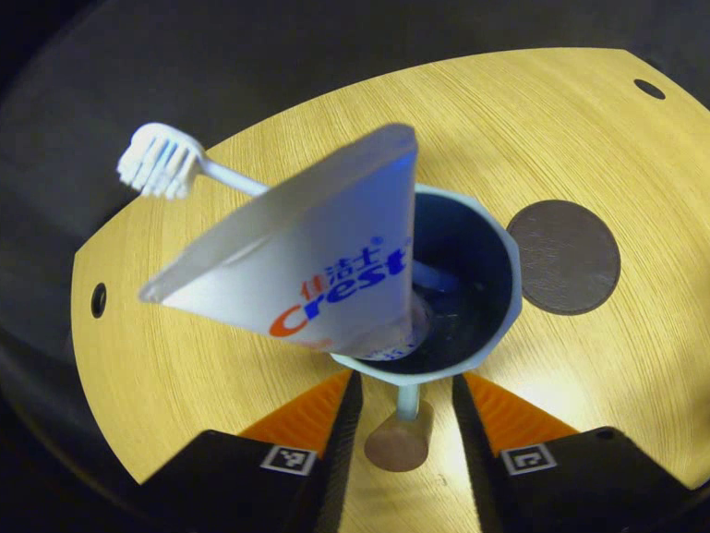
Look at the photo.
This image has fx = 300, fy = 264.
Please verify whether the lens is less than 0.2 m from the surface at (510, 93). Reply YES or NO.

NO

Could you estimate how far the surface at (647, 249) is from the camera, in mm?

194 mm or so.

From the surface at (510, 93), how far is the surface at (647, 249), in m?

About 0.293 m, straight-line.

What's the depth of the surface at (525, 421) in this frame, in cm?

That's 7.7 cm.

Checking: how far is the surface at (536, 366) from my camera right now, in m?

About 0.203 m.

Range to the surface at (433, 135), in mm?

307 mm from the camera.

